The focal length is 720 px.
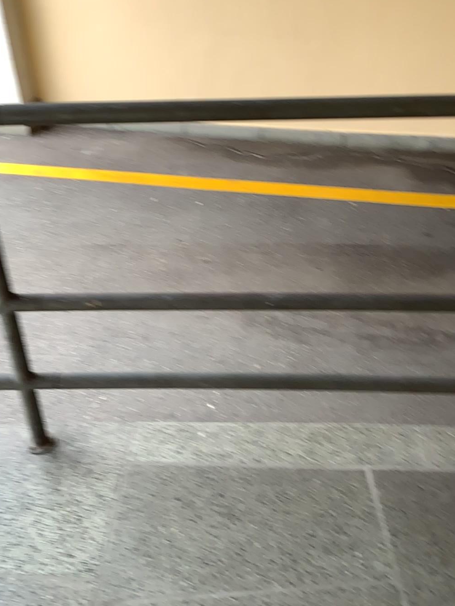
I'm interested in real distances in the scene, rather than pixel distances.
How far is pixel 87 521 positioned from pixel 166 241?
285cm

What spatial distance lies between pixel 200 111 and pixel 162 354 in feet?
7.49

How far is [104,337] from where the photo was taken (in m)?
3.67

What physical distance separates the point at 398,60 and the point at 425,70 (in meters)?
0.20

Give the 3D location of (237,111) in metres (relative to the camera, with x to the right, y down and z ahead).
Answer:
(0.02, -0.37, 1.37)

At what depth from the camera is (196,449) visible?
6.29 ft

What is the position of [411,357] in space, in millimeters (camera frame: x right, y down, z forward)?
(876, 258, 3452)

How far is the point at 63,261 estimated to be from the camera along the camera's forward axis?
4.20 meters

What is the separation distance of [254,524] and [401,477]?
390 mm

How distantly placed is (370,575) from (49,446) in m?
0.88

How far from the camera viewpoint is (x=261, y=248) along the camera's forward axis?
14.3ft

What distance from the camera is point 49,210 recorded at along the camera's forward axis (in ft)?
16.2

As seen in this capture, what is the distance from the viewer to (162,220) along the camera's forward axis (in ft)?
15.5

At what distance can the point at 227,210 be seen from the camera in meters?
4.82

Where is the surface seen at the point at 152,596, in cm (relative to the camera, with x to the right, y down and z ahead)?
(-16, 63, 159)

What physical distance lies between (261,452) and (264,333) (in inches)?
71.8

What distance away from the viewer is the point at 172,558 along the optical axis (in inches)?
65.2

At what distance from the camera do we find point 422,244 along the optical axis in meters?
4.35
